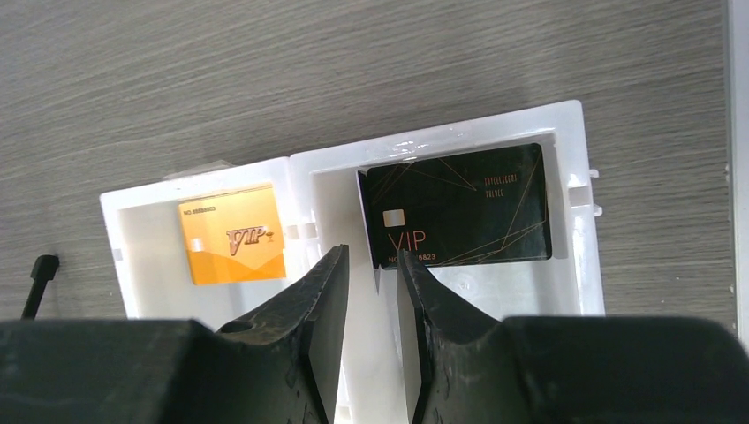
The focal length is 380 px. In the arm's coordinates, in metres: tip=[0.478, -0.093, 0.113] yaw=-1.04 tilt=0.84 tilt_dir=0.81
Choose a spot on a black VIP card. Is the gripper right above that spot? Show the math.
Black VIP card: pixel (456, 207)
Where the gripper would land: (400, 237)
Error right in the picture ≈ 0.028 m
Error up in the picture ≈ 0.016 m
Picture right, in the arm's axes = (cos(yaw), sin(yaw)) = (cos(-1.04), sin(-1.04)) = (0.506, -0.862)
Picture up, in the arm's axes = (-sin(yaw), cos(yaw)) = (0.862, 0.506)
Move = error right · picture right + error up · picture up = 0.028 · (0.506, -0.862) + 0.016 · (0.862, 0.506) = (0.028, -0.016) m
New position = tip + move = (0.478, -0.093) + (0.028, -0.016) = (0.506, -0.109) m
Length of the move = √(0.028² + (-0.016)²) = 0.032 m
Lined up (within 0.02 m)? 0.032 ≥ 0.02, so no
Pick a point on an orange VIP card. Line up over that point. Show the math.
Orange VIP card: pixel (232, 231)
Where the gripper would land: (400, 237)
Error right in the picture ≈ -0.106 m
Error up in the picture ≈ -0.003 m
Picture right, in the arm's axes = (cos(yaw), sin(yaw)) = (cos(-1.04), sin(-1.04)) = (0.506, -0.862)
Picture up, in the arm's axes = (-sin(yaw), cos(yaw)) = (0.862, 0.506)
Move = error right · picture right + error up · picture up = -0.106 · (0.506, -0.862) + (-0.003) · (0.862, 0.506) = (-0.056, 0.090) m
New position = tip + move = (0.478, -0.093) + (-0.056, 0.090) = (0.422, -0.003) m
Length of the move = √((-0.056)² + 0.090²) = 0.106 m
Lined up before the move (within 0.02 m)? 0.106 ≥ 0.02, so no
